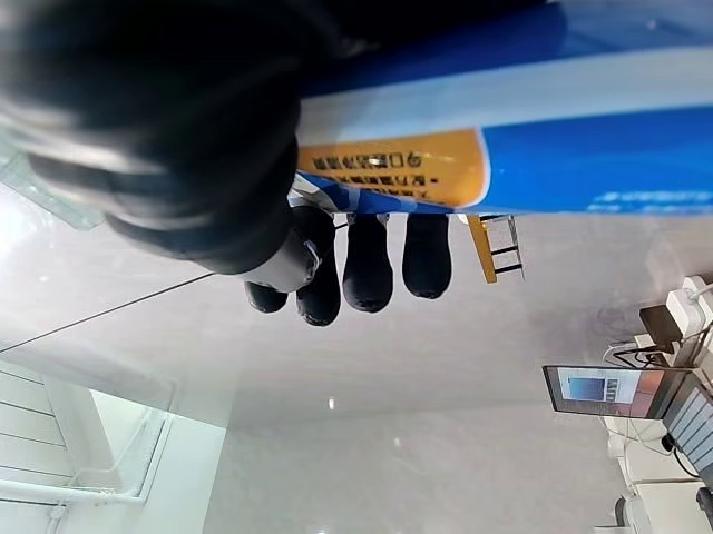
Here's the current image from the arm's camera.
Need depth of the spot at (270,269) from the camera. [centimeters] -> 9.3 centimeters
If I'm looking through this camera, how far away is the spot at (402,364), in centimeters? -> 89.6 centimeters
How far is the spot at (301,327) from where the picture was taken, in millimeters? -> 770 millimeters
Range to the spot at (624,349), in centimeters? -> 83.7 centimeters
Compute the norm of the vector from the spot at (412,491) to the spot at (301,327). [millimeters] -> 679 millimeters
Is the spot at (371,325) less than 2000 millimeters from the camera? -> Yes
